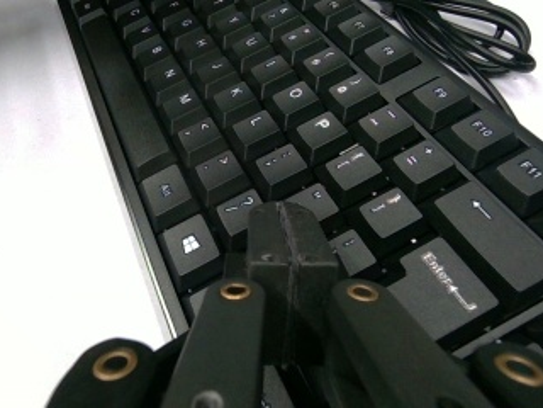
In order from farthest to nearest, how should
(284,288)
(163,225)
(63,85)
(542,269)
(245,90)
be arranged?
1. (63,85)
2. (245,90)
3. (163,225)
4. (542,269)
5. (284,288)

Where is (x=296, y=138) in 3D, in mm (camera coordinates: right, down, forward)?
(9, -23, 134)

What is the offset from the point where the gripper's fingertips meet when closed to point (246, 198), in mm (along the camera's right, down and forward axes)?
(-8, -9, 9)

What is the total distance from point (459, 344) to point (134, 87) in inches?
5.94

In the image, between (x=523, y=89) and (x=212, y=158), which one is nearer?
(x=212, y=158)

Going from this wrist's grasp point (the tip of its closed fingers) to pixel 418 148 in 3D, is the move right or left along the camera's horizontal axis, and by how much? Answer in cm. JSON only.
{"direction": "right", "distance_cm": 4.7}

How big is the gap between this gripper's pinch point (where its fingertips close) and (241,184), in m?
0.021

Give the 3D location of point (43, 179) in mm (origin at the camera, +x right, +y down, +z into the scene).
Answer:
(-103, -11, 159)

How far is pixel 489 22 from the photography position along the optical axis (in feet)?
0.546

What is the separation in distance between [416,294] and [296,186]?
49 mm

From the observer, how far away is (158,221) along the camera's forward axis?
0.122 m

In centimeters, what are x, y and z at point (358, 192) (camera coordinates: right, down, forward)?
(2.7, -0.3, 11.9)

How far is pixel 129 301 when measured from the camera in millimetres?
124

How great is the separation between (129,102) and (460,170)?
128mm

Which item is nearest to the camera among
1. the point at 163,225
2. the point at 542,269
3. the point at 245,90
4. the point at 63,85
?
the point at 542,269

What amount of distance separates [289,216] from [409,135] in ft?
0.213

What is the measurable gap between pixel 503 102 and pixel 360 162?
2.62 inches

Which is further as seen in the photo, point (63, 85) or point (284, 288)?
point (63, 85)

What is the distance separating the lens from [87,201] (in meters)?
0.149

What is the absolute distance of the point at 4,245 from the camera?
0.143m

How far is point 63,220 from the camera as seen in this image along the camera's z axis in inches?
5.75

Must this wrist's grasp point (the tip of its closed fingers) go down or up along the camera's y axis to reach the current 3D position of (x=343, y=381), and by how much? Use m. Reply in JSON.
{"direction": "down", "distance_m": 0.023}

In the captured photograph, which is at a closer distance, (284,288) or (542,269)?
(284,288)

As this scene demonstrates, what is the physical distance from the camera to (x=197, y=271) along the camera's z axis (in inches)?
4.38

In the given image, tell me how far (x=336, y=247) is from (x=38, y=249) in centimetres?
11.7

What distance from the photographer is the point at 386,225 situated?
0.362 ft

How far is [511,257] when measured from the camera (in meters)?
0.102
